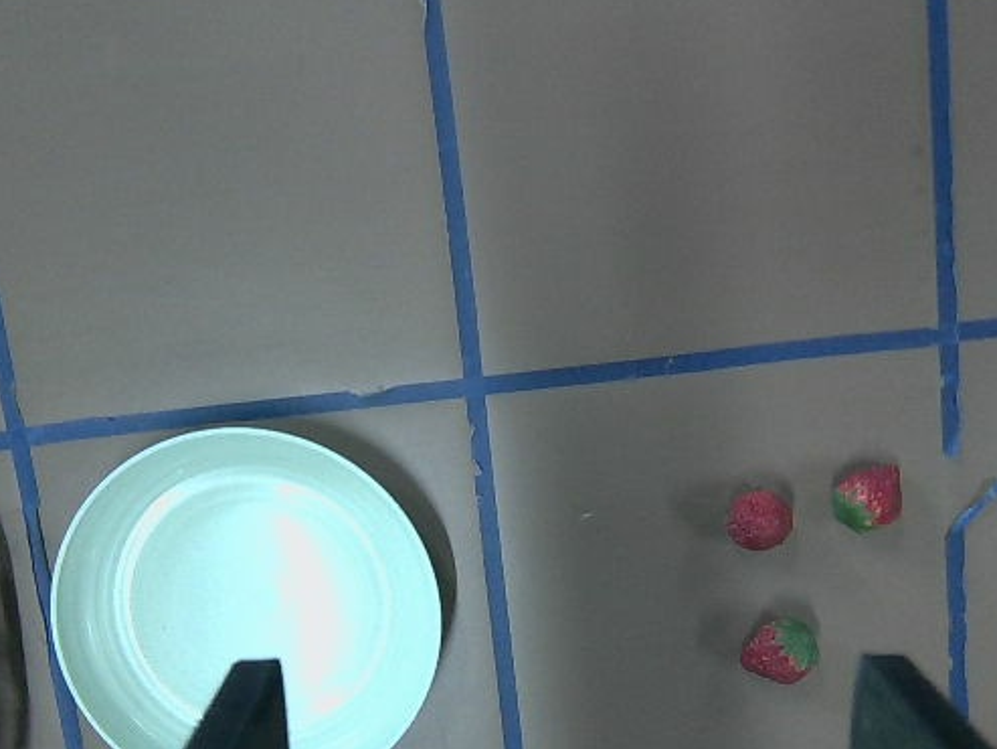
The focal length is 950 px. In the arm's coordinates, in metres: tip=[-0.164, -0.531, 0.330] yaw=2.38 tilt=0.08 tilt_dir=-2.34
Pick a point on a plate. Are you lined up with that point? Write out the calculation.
Plate: at (233, 545)
Going straight down, the gripper lands at: (537, 451)
Error right in the picture ≈ -0.159 m
Error up in the picture ≈ -0.046 m
Picture right, in the arm's axes = (cos(yaw), sin(yaw)) = (cos(2.38), sin(2.38)) = (-0.724, 0.690)
Picture up, in the arm's axes = (-sin(yaw), cos(yaw)) = (-0.690, -0.724)
Move = error right × picture right + error up × picture up = -0.159 × (-0.724, 0.690) + (-0.046) × (-0.690, -0.724) = (0.147, -0.076) m
New position = tip + move = (-0.164, -0.531) + (0.147, -0.076) = (-0.017, -0.607) m
Length of the move = √(0.147² + (-0.076)²) = 0.165 m
Lined up (within 0.02 m)? 0.165 ≥ 0.02, so no
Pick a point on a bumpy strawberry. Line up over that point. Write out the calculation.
Bumpy strawberry: at (781, 652)
Going straight down, the gripper lands at: (537, 451)
Error right in the picture ≈ 0.119 m
Error up in the picture ≈ -0.100 m
Picture right, in the arm's axes = (cos(yaw), sin(yaw)) = (cos(2.38), sin(2.38)) = (-0.724, 0.690)
Picture up, in the arm's axes = (-sin(yaw), cos(yaw)) = (-0.690, -0.724)
Move = error right × picture right + error up × picture up = 0.119 × (-0.724, 0.690) + (-0.100) × (-0.690, -0.724) = (-0.017, 0.155) m
New position = tip + move = (-0.164, -0.531) + (-0.017, 0.155) = (-0.181, -0.376) m
Length of the move = √((-0.017)² + 0.155²) = 0.156 m
Lined up already (within 0.02 m)? 0.156 ≥ 0.02, so no
